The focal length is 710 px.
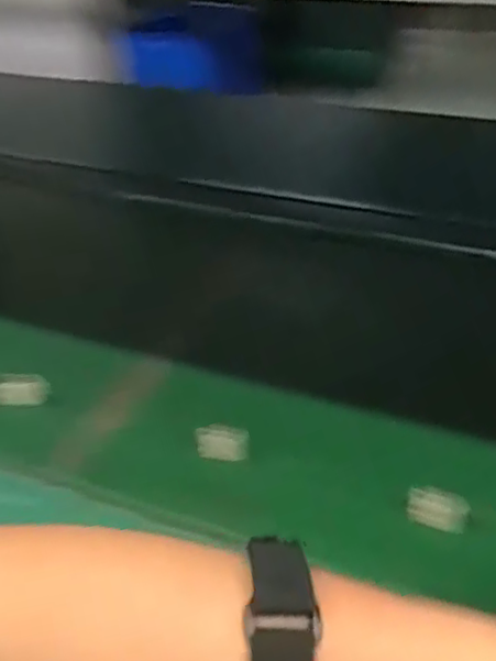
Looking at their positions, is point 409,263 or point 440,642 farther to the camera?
point 409,263

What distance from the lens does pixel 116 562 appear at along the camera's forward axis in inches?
10.25

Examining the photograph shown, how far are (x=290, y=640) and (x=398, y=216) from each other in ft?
1.971

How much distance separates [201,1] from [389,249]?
225.5 centimetres

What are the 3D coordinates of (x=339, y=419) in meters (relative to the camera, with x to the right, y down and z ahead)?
(0.065, 0.063, 0.502)

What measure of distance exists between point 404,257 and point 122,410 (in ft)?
1.074

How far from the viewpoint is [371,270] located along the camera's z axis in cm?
72.0

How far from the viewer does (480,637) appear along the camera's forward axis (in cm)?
25.8

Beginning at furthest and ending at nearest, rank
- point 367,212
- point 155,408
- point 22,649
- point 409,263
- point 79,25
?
point 79,25 → point 367,212 → point 409,263 → point 155,408 → point 22,649

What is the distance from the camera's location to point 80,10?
8.657 ft

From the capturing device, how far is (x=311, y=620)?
0.822ft

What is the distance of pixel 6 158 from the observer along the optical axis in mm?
961

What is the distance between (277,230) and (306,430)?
1.071ft

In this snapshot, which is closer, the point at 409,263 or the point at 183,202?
the point at 409,263

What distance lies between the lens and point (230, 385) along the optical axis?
0.547 metres

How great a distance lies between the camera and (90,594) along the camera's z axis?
9.86 inches

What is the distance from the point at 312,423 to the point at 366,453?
0.141 ft

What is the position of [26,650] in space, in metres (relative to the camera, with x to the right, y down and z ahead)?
(-0.071, 0.103, 0.238)

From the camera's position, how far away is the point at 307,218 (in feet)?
2.572

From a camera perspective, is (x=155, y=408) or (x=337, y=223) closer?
(x=155, y=408)

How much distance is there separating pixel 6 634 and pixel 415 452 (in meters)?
0.314

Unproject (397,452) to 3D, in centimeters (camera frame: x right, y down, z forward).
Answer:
(10.3, 8.4, 48.9)

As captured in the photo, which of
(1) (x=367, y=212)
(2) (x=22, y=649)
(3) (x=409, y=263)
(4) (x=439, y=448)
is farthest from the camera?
(1) (x=367, y=212)
